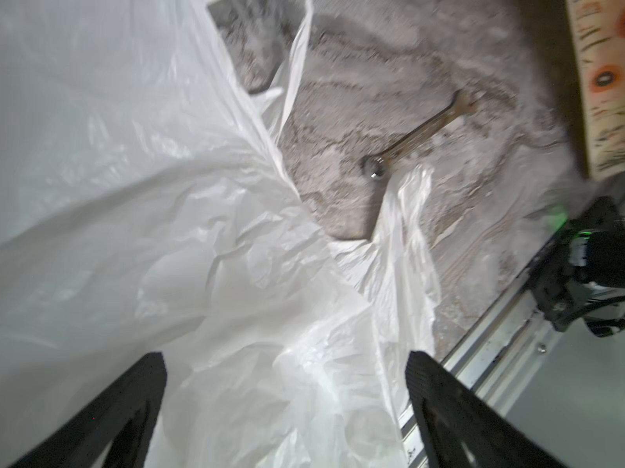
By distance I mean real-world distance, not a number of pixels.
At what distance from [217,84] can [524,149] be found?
0.38 m

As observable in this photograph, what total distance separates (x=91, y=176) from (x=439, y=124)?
0.33 m

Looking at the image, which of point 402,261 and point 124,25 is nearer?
point 124,25

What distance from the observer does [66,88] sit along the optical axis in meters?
0.17

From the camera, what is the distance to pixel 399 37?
0.29m

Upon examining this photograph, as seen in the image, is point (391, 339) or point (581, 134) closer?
point (391, 339)

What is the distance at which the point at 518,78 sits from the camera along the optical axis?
0.36 m

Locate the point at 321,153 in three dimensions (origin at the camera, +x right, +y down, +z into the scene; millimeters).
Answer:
(7, -71, 243)

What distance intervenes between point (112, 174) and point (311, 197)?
0.16 metres

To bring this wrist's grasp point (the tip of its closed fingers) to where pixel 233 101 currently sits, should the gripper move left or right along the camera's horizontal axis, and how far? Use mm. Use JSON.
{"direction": "left", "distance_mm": 58}

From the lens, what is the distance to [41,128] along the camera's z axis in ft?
0.53

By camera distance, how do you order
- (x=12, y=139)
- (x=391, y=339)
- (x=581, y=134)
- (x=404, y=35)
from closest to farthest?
(x=12, y=139) → (x=391, y=339) → (x=404, y=35) → (x=581, y=134)

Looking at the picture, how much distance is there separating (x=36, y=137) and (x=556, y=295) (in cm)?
51.7

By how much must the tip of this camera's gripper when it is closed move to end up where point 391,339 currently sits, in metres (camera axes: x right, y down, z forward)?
(0.082, 0.046, 0.164)

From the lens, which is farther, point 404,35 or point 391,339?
point 404,35

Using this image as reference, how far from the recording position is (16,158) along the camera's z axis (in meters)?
0.15

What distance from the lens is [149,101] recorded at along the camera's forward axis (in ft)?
0.61

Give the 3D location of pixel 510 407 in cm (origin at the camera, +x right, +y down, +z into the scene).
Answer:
(21.0, 17.3, 31.5)

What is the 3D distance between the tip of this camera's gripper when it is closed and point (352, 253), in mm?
164

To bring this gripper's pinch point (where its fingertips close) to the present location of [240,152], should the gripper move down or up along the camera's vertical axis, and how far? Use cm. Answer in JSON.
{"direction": "up", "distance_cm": 11.1}

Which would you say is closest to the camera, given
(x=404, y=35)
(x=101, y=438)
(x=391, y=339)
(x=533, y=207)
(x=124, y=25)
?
(x=101, y=438)

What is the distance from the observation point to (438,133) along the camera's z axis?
30.0 cm

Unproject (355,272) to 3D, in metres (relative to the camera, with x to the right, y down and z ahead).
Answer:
(0.038, 0.033, 0.251)

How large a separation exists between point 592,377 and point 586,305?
3.78 inches

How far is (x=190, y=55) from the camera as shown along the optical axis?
201 mm

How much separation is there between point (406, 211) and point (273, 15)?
218mm

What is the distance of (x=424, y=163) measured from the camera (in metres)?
0.29
